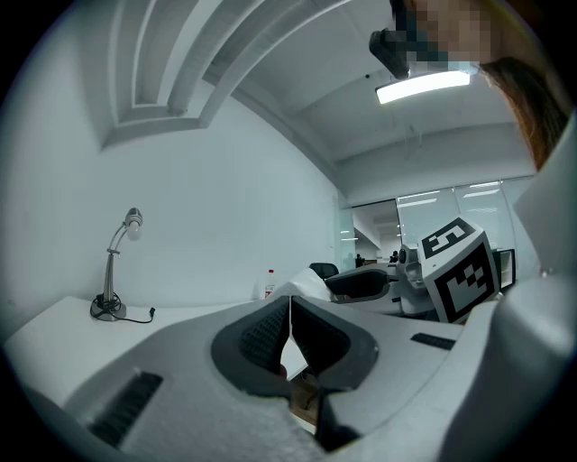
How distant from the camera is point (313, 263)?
1.46m

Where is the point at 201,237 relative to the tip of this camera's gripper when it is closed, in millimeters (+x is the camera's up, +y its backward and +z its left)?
(12, -568, 497)

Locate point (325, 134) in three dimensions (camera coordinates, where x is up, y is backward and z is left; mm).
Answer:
(1814, -2234, -684)

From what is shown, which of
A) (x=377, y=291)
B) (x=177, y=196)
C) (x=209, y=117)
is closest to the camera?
(x=377, y=291)

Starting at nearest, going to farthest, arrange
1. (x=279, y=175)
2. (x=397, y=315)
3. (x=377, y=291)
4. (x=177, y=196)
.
(x=397, y=315), (x=377, y=291), (x=177, y=196), (x=279, y=175)

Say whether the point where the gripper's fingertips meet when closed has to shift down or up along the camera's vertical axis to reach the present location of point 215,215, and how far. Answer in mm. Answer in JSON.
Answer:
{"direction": "up", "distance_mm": 144}

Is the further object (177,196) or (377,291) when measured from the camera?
(177,196)

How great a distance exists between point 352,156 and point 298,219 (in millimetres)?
2404

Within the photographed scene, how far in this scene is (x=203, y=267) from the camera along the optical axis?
66.4 cm

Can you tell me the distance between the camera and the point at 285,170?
4.214ft

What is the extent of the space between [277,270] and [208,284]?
0.53 meters

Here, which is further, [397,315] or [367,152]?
[367,152]

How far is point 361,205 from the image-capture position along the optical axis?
8.097 feet

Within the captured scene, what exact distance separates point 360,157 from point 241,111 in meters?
2.60

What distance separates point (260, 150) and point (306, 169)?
2.289 ft

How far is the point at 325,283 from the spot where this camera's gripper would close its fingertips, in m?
0.10

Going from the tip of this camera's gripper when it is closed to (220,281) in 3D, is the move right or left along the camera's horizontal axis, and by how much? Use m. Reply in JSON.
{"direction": "left", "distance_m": 0.416}

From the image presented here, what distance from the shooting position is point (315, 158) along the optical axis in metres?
2.21

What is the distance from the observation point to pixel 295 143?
70.75 inches

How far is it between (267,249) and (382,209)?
298.5 cm

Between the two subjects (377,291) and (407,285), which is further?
(377,291)

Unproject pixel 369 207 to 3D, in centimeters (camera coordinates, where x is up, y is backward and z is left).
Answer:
(52.4, -278.6, -177.9)

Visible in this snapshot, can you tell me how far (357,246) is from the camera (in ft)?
12.84

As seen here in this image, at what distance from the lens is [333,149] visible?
8.382ft

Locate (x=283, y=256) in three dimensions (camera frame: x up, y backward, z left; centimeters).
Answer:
(-22.2, -113.2, 5.3)

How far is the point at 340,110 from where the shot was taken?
171.0cm

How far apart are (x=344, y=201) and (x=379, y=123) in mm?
1593
